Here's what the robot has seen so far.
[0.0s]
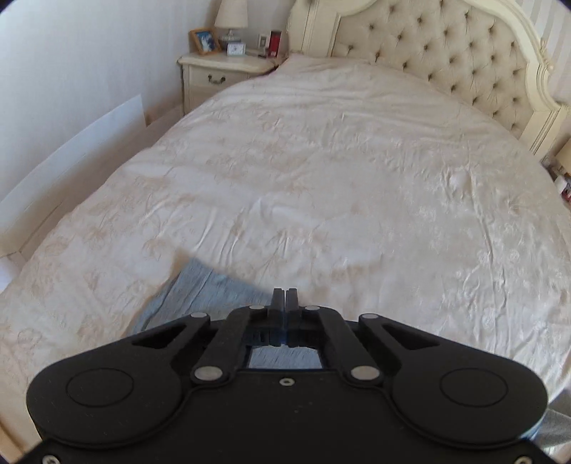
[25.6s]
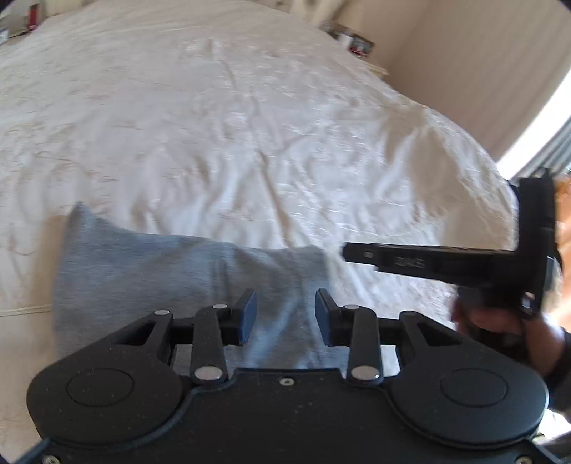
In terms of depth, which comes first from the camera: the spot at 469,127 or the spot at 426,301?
the spot at 426,301
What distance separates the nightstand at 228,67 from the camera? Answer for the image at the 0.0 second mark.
1.103 metres
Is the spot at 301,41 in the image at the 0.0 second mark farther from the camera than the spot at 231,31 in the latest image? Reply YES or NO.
YES
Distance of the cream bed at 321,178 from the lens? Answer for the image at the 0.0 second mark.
0.580 metres
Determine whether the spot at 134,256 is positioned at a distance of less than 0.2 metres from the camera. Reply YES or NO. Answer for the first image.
NO
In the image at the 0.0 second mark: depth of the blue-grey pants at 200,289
0.374 metres
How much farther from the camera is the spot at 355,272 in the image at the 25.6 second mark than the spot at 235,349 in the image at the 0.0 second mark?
0.329 metres
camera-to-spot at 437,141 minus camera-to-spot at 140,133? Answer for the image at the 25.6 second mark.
0.255 metres
